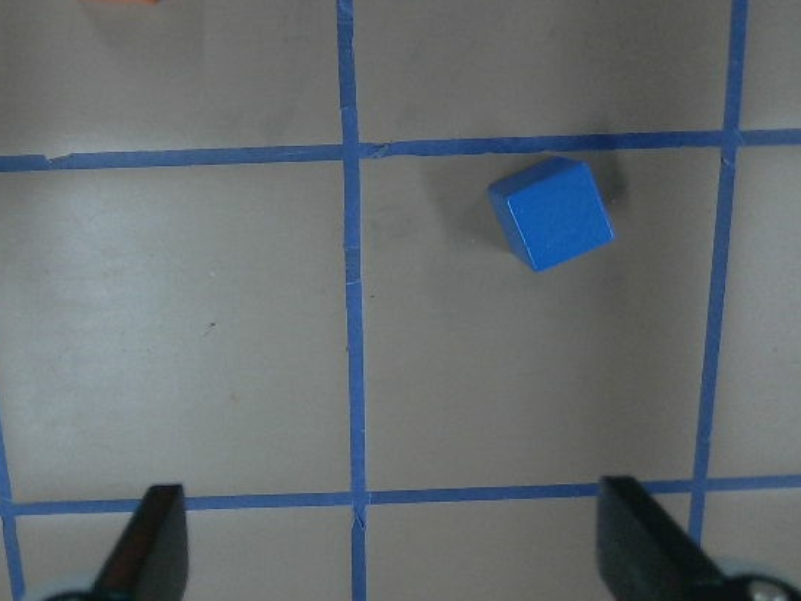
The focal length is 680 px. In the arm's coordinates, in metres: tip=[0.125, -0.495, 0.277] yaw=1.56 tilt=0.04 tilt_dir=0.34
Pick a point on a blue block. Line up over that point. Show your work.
Blue block: pixel (549, 206)
Where the gripper would land: (353, 283)
Offset right in the picture ~ 0.107 m
Offset up in the picture ~ 0.051 m
Picture right, in the arm's axes = (cos(yaw), sin(yaw)) = (cos(1.56), sin(1.56)) = (0.011, 1.000)
Picture up, in the arm's axes = (-sin(yaw), cos(yaw)) = (-1.000, 0.011)
Move = offset right * picture right + offset up * picture up = 0.107 * (0.011, 1.000) + 0.051 * (-1.000, 0.011) = (-0.050, 0.108) m
Goal = tip + move = (0.125, -0.495) + (-0.050, 0.108) = (0.075, -0.387) m
Distance to move = sqrt((-0.050)**2 + 0.108**2) = 0.119 m
Lined up before the move (within 0.02 m)? 0.119 >= 0.02, so no
